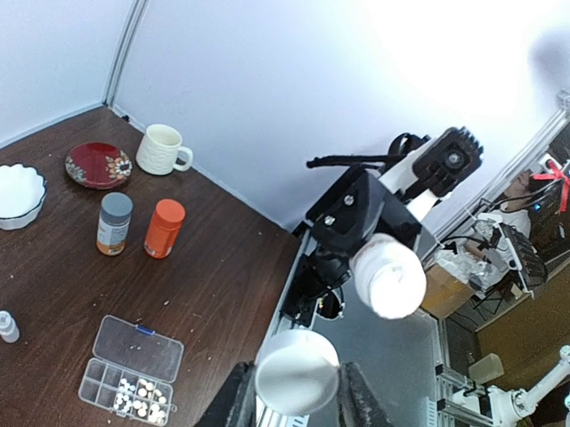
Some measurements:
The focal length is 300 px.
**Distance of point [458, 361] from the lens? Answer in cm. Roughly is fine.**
roughly 211 cm

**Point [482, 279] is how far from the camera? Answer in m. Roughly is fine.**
roughly 0.81 m

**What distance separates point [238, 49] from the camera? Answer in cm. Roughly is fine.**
roughly 63 cm

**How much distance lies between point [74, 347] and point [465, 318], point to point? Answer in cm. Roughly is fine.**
roughly 326 cm

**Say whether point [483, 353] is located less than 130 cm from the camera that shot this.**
nope

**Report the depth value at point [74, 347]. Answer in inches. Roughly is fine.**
roughly 13 in

